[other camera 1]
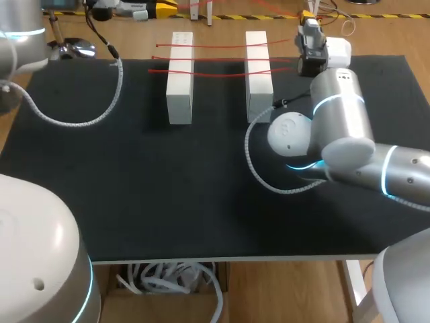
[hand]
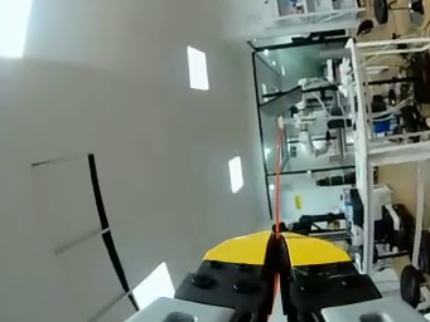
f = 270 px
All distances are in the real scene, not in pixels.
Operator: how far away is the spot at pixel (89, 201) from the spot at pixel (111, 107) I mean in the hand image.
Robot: 79cm.
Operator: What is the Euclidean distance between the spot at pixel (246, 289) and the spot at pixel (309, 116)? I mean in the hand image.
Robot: 292cm.
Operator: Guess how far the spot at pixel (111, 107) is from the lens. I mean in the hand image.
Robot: 211cm.
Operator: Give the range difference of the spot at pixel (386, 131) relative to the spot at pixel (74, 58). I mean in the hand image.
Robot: 100cm.
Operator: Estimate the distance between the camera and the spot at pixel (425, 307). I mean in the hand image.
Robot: 159cm.
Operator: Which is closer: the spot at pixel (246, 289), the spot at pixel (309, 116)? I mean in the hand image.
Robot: The spot at pixel (246, 289).
